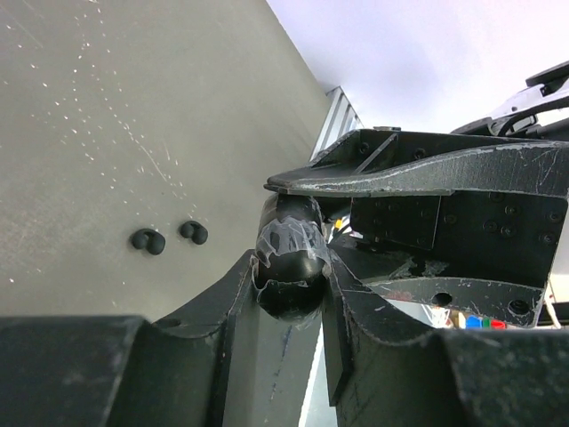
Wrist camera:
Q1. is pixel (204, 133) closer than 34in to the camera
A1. Yes

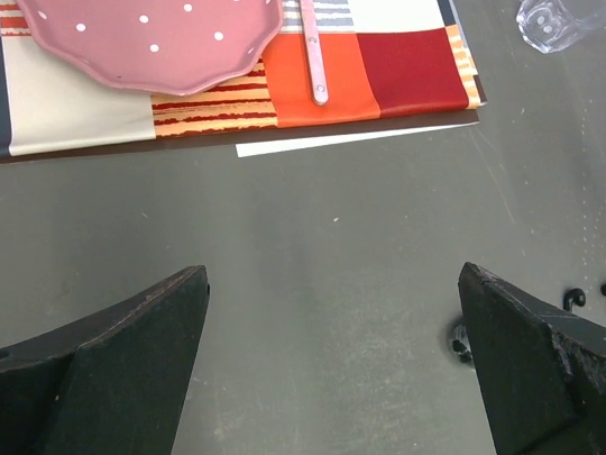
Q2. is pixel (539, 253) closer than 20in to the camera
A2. Yes

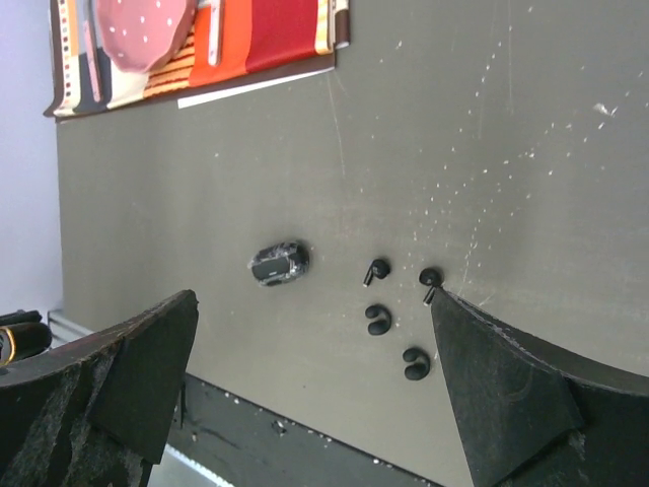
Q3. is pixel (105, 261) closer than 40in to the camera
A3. Yes

